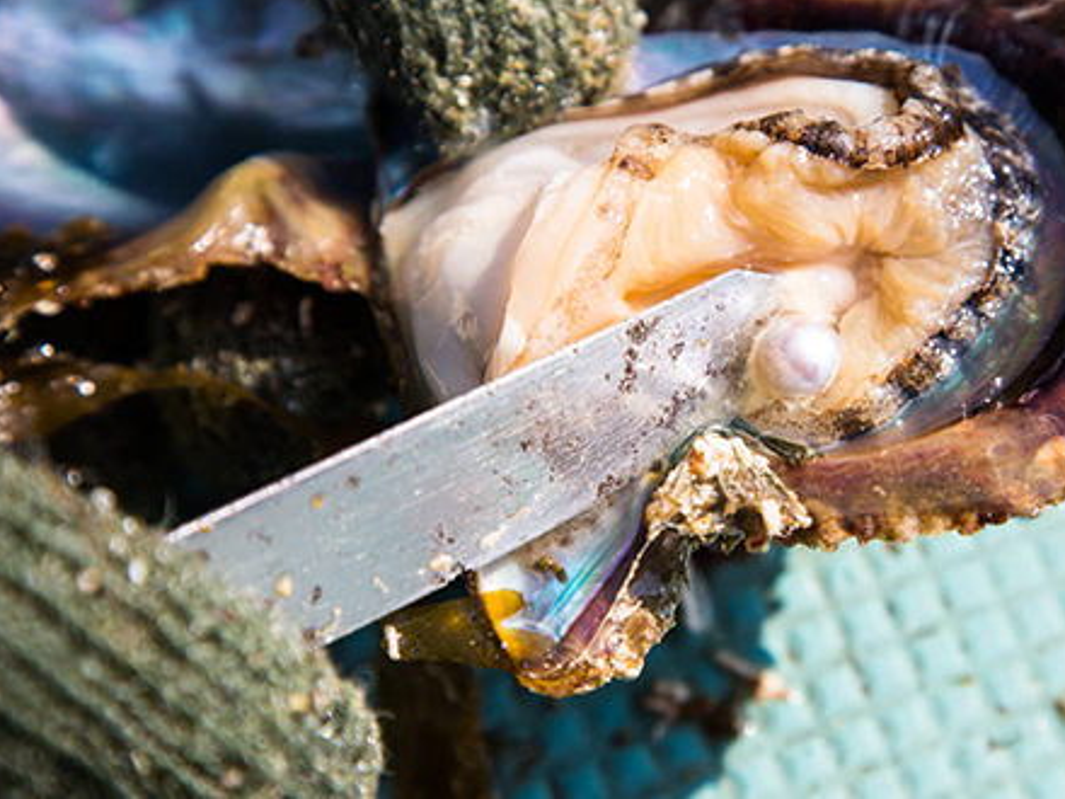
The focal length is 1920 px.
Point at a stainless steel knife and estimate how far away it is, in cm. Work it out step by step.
Position in the image: (485, 466)
Endpoints: (233, 582), (775, 296)
Size in the image = √((775 - 233)² + (582 - 296)²) = 613 px
Real size ≈ 4.4 cm
Depth = focal length · real size / size in the image = 1920 · 4.4 / 613 = 13.8 cm
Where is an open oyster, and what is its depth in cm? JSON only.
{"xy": [899, 248], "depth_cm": 14.5}
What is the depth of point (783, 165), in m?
0.143
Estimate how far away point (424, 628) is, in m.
0.144
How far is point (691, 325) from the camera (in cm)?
14.1
